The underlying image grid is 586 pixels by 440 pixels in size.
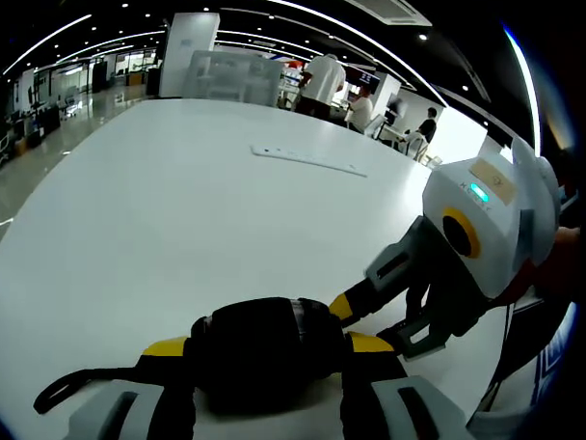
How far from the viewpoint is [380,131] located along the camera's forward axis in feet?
10.371

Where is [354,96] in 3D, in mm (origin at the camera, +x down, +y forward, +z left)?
(-2315, 3193, -1177)

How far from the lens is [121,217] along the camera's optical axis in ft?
0.562

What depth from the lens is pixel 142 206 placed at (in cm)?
19.4

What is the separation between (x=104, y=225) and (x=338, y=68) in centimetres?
289.0

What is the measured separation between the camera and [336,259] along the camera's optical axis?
0.233 meters

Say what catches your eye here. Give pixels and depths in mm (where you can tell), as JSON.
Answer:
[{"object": "black strap", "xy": [66, 390]}, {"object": "tape measure", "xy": [267, 325], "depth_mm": 73}]

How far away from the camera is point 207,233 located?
0.651 feet

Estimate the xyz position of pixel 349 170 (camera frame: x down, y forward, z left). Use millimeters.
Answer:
(-120, 471, -136)

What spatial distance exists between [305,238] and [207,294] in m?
0.129

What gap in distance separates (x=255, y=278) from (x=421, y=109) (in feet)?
19.476

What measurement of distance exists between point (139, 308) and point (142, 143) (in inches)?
13.31

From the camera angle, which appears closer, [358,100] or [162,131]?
[162,131]

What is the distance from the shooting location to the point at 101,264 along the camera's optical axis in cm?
12.5

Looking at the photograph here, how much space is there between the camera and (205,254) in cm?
18.0

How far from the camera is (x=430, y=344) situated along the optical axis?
99 millimetres

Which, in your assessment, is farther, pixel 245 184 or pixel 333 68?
pixel 333 68

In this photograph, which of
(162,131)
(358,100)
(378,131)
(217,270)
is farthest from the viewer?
(378,131)
